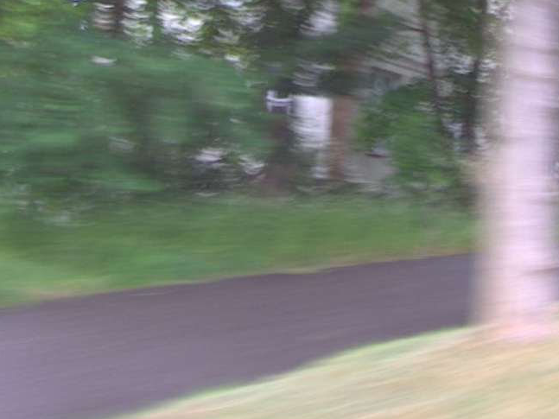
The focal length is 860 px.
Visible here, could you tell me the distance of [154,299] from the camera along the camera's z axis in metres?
7.65

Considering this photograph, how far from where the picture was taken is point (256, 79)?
10486 mm

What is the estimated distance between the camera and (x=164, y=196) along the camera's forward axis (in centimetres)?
1038

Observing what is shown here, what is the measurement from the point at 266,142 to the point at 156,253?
1.76 metres

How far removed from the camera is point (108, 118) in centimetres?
874

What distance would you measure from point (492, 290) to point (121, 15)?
12062mm

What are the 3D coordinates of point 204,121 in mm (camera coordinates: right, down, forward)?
(-899, -1004, 10027)

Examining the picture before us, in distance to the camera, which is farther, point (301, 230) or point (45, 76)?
point (301, 230)

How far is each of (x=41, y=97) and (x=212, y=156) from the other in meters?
3.56

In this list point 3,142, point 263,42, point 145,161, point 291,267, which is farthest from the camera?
point 263,42

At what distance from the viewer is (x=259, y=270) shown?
9.82m

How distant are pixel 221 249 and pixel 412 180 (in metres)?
5.37

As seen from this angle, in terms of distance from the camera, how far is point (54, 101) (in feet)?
29.0

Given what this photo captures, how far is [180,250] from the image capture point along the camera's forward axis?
9.21m

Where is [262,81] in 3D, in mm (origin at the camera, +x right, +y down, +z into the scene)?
(-223, -1492, 10314)

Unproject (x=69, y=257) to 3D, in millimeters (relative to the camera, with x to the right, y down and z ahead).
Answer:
(-2207, 476, 8879)

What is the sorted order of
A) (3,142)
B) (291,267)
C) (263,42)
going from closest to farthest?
(3,142), (291,267), (263,42)

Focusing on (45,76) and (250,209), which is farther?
(250,209)

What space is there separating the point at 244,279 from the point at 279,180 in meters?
3.14

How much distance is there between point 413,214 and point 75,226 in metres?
5.20

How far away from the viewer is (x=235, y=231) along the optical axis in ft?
34.1

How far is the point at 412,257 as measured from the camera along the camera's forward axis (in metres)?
11.6
